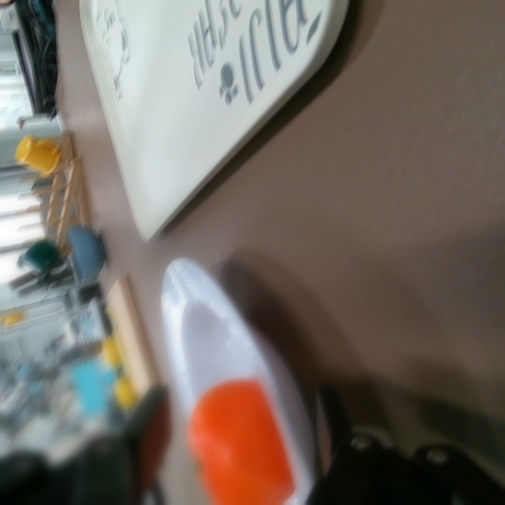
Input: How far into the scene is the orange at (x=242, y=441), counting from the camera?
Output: 21.1 centimeters
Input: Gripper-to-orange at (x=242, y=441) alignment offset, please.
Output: left: 0.3 centimeters; down: 4.3 centimeters
